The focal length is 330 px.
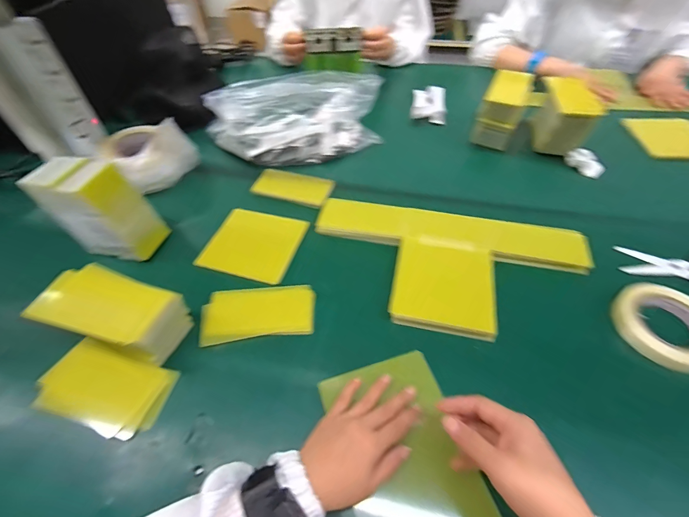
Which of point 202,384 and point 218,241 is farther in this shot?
point 218,241

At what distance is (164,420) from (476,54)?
3.647 ft

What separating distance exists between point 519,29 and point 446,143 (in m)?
0.426

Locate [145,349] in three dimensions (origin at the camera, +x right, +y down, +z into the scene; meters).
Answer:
(-0.238, 0.108, 0.394)

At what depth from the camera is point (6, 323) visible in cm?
45.7

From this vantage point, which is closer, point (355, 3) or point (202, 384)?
point (202, 384)

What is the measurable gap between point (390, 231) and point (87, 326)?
0.442m

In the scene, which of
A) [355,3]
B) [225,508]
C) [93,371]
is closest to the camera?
[225,508]

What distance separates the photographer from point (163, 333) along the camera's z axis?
41.4cm

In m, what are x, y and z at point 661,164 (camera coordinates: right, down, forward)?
(0.645, -0.192, 0.671)

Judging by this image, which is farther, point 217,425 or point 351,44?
point 351,44

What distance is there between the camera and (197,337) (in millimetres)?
446

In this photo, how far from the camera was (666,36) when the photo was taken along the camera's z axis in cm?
84.9

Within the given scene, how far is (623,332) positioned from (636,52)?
35.03 inches

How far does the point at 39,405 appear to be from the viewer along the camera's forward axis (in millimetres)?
394

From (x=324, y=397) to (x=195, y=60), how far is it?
844 millimetres

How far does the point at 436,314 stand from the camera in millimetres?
450

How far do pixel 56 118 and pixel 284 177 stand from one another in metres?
0.426

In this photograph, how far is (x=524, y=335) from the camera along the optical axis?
0.477m

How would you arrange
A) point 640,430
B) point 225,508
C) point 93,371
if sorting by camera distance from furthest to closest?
point 93,371
point 640,430
point 225,508

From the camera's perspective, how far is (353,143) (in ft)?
2.319

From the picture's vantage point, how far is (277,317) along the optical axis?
455mm

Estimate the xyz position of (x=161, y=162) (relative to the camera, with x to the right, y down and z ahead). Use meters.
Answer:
(-0.349, -0.182, 0.627)
